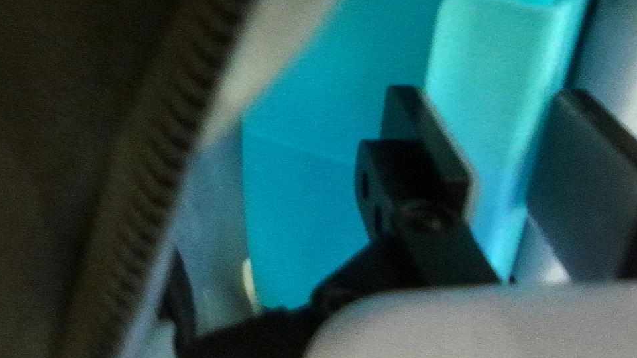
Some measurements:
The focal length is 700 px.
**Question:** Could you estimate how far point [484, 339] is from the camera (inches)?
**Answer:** 3.1 in

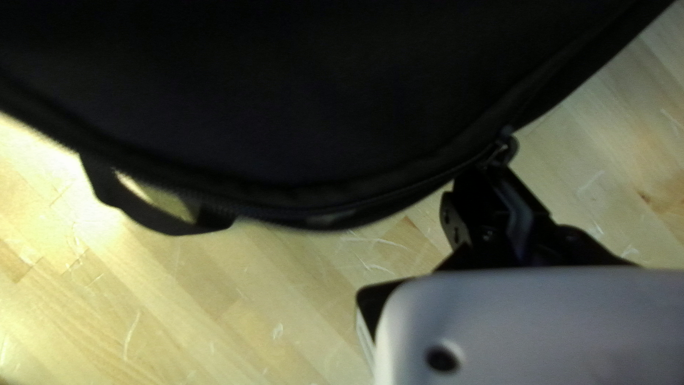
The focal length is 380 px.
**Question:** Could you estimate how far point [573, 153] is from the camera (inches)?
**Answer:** 8.9 in

